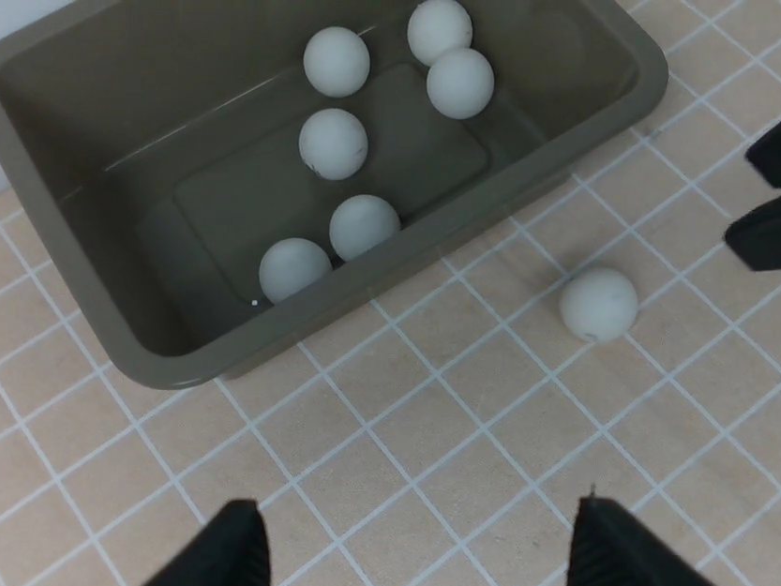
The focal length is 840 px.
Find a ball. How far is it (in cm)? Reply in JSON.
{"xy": [597, 303], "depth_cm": 44.7}
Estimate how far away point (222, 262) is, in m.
0.488
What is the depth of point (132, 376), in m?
0.369
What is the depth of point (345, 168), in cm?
48.5
